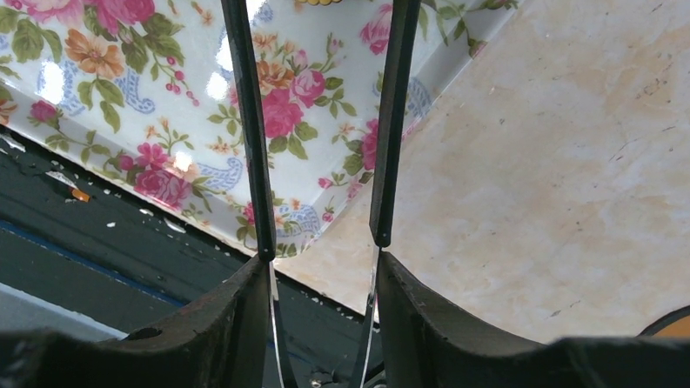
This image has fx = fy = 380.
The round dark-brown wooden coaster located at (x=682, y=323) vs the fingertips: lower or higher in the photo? Lower.
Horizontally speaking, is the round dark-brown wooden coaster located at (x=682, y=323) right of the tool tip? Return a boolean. True
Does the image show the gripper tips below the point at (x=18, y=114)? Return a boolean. True.
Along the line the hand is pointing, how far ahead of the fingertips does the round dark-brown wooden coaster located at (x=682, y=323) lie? 2.5 centimetres.
